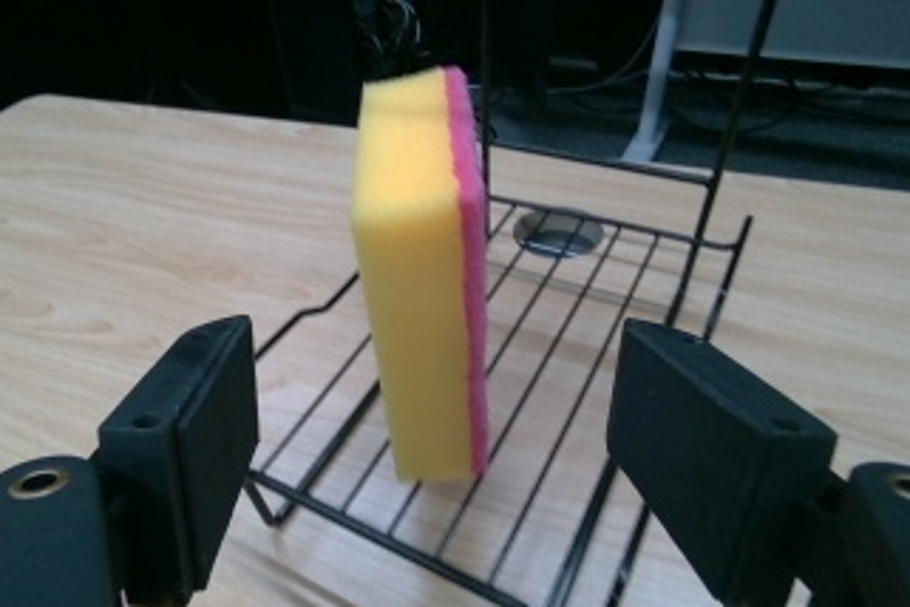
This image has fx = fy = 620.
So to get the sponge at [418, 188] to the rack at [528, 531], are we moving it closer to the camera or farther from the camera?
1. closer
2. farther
2.

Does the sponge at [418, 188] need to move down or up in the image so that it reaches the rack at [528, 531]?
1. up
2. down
2.

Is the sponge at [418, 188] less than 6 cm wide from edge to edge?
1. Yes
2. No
1.

